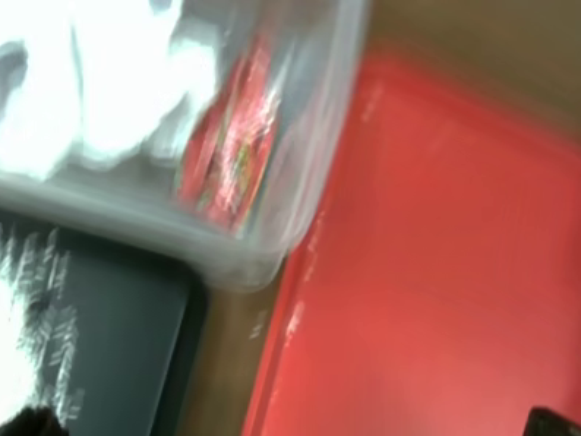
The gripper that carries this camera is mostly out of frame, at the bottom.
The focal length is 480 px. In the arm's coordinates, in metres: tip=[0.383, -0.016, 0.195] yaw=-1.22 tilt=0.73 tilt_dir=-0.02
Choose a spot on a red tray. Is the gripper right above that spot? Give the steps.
Red tray: at (451, 322)
Where the gripper would land: (191, 390)
Offset right in the image ≈ 0.188 m
Offset up in the image ≈ 0.047 m
Image right, in the arm's axes = (cos(yaw), sin(yaw)) = (cos(-1.22), sin(-1.22)) = (0.344, -0.939)
Image up, in the arm's axes = (-sin(yaw), cos(yaw)) = (0.939, 0.344)
Move = offset right × image right + offset up × image up = 0.188 × (0.344, -0.939) + 0.047 × (0.939, 0.344) = (0.109, -0.160) m
Target = tip + move = (0.383, -0.016) + (0.109, -0.160) = (0.492, -0.176) m
Length of the move = √(0.109² + (-0.160)²) = 0.194 m
Lined up (within 0.02 m)? 0.194 ≥ 0.02, so no
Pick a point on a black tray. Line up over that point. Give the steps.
Black tray: at (136, 293)
Where the gripper would land: (191, 390)
Offset right in the image ≈ -0.034 m
Offset up in the image ≈ 0.056 m
Image right, in the arm's axes = (cos(yaw), sin(yaw)) = (cos(-1.22), sin(-1.22)) = (0.344, -0.939)
Image up, in the arm's axes = (-sin(yaw), cos(yaw)) = (0.939, 0.344)
Move = offset right × image right + offset up × image up = -0.034 × (0.344, -0.939) + 0.056 × (0.939, 0.344) = (0.041, 0.051) m
Target = tip + move = (0.383, -0.016) + (0.041, 0.051) = (0.424, 0.035) m
Length of the move = √(0.041² + 0.051²) = 0.065 m
Lined up to begin with (within 0.02 m)? 0.065 ≥ 0.02, so no
